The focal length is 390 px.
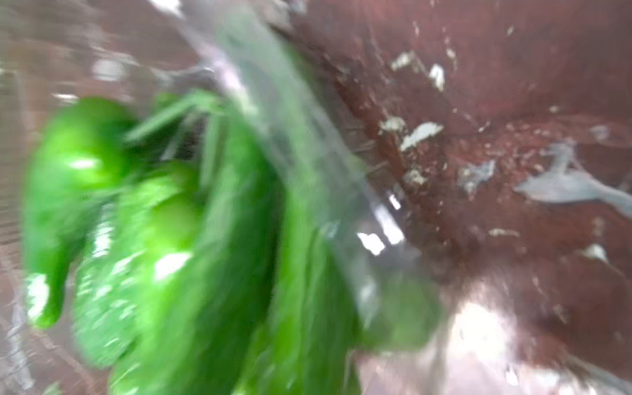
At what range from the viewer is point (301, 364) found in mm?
96

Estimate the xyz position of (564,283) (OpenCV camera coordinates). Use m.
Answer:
(0.064, 0.020, 0.091)

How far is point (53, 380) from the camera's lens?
9.74 inches

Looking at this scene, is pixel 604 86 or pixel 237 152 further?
pixel 237 152

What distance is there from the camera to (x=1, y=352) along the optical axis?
273mm

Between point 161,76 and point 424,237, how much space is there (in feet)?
0.338

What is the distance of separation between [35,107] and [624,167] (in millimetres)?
216

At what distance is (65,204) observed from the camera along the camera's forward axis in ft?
0.407

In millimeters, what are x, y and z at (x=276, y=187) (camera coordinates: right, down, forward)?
(-9, -2, 105)

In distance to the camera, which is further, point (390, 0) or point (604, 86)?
point (390, 0)

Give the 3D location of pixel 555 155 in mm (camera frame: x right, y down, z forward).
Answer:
(57, -9, 87)

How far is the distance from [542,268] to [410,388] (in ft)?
0.190

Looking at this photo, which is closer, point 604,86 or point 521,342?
point 604,86

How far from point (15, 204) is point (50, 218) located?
0.112 metres

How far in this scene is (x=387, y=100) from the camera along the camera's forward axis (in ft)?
0.346

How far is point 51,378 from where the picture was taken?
0.818 ft

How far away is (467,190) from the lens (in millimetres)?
99

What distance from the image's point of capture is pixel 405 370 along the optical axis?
122 mm

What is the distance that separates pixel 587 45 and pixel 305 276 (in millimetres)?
81

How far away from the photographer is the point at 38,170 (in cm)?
12.5

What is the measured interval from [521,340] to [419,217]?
0.140ft
